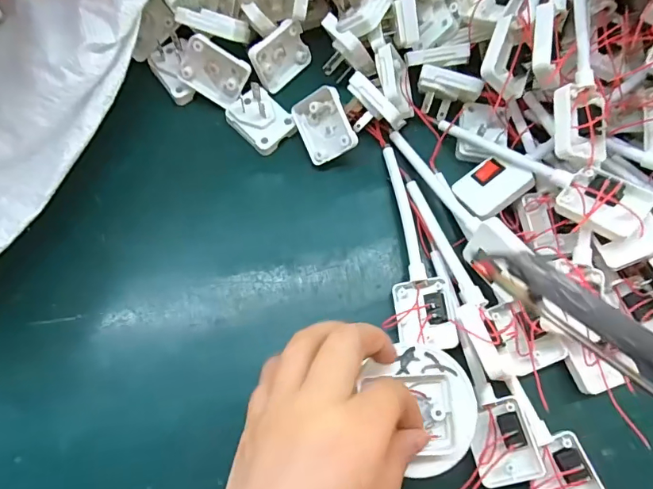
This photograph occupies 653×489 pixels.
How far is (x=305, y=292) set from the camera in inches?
13.00

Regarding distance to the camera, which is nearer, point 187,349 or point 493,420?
point 493,420

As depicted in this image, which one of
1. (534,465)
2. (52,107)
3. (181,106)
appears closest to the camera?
(534,465)

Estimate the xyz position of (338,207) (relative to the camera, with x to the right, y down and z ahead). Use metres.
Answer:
(0.009, -0.028, 0.349)

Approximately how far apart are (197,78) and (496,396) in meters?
0.311

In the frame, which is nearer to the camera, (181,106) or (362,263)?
(362,263)

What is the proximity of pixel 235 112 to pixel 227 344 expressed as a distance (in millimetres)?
173

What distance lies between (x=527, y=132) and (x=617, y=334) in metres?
0.217

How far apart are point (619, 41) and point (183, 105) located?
31.5cm

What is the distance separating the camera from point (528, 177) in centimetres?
32.3

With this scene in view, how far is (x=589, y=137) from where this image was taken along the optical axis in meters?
0.303

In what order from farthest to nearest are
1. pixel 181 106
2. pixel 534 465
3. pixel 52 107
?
pixel 181 106, pixel 52 107, pixel 534 465

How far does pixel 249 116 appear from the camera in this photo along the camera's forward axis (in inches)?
13.96

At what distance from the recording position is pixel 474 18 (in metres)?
0.346

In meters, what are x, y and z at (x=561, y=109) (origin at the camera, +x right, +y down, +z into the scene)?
(0.150, -0.086, 0.298)

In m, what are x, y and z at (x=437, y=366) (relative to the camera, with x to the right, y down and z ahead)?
(0.060, 0.066, 0.254)

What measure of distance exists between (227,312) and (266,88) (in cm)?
17.6

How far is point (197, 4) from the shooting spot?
34.9 cm

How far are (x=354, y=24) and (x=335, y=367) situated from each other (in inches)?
10.22

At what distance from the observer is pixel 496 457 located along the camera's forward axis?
11.35 inches

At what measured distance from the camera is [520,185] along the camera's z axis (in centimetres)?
32.5

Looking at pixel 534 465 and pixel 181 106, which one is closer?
pixel 534 465

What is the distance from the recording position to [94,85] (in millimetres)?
321
